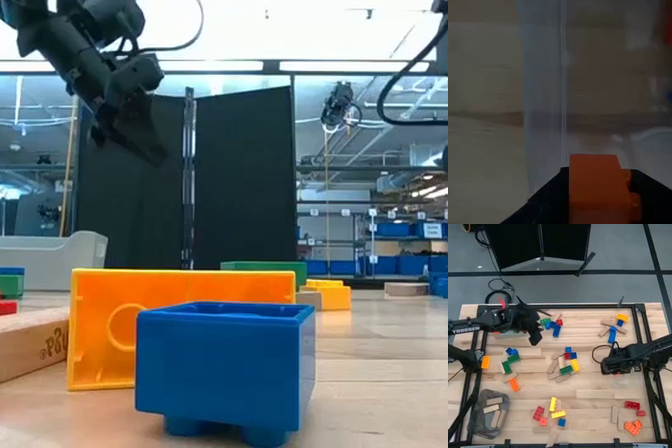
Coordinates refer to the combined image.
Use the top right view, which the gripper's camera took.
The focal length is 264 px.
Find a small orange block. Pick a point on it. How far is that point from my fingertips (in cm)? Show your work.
Where the fingertips would meet: pixel (602, 177), depth ≈ 10.9 cm
Small orange block: pixel (599, 213), depth ≈ 7.6 cm
Forward = object depth − fingertip depth = 7.6 − 10.9 = -3.3 cm
Right of the fingertips ≈ -0.4 cm
Down from the fingertips ≈ 0.5 cm
Straight-line distance = √(forward² + right² + down²) = √((-3.3)² + (-0.4)² + 0.5²) = 3.4 cm
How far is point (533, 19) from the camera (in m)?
0.13
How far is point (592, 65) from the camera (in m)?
0.14
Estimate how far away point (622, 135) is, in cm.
14.7
